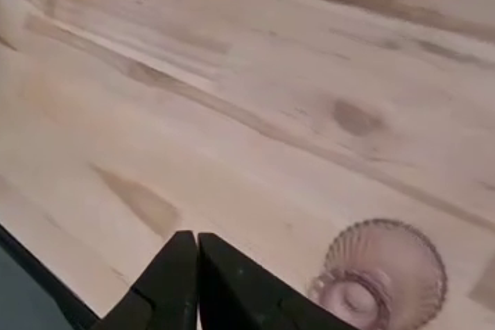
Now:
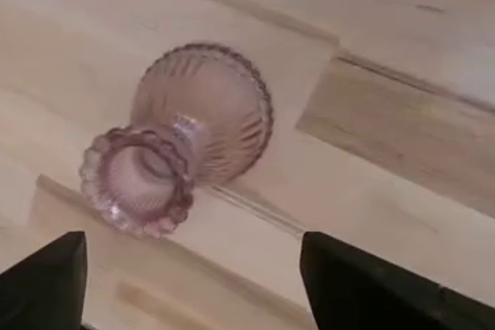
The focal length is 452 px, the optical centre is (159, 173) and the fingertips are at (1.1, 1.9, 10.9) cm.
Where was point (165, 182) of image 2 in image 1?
[361, 314]
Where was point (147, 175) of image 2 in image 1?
[346, 306]
